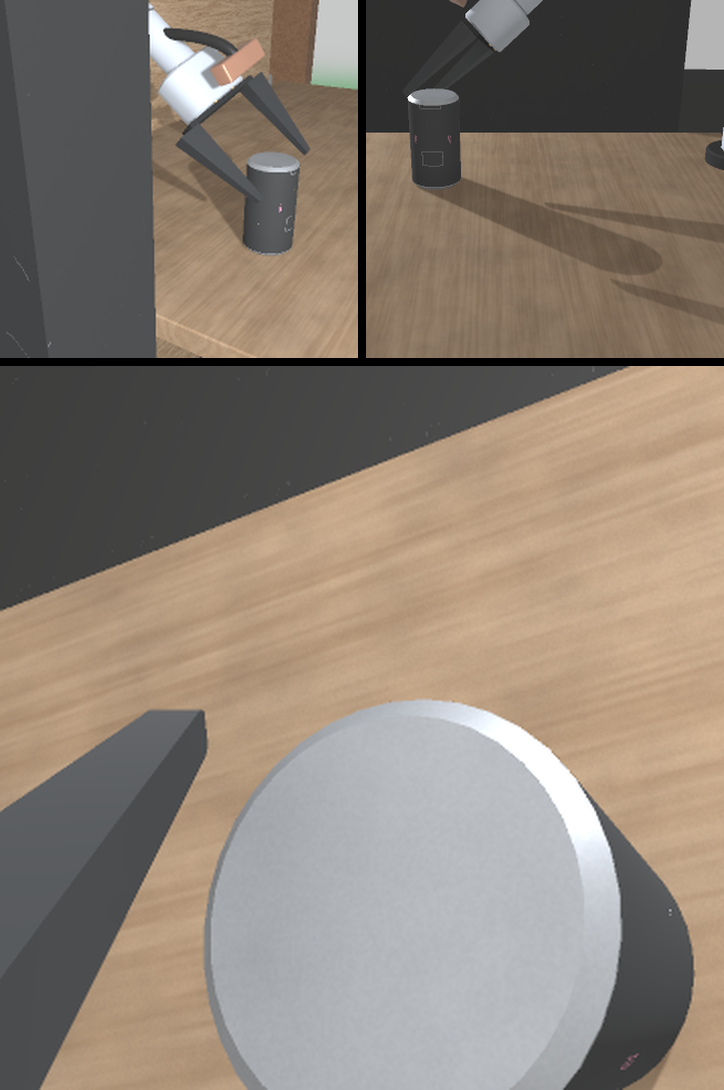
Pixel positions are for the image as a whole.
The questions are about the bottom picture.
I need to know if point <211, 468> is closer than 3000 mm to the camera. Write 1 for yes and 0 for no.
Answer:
1
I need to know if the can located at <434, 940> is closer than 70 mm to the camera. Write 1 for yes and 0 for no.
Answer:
0
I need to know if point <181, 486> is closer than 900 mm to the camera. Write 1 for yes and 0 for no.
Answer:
0
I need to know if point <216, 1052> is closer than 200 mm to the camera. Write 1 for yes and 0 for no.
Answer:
0
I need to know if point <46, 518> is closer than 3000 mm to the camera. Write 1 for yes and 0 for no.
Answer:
1
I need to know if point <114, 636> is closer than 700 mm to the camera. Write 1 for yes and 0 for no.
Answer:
1
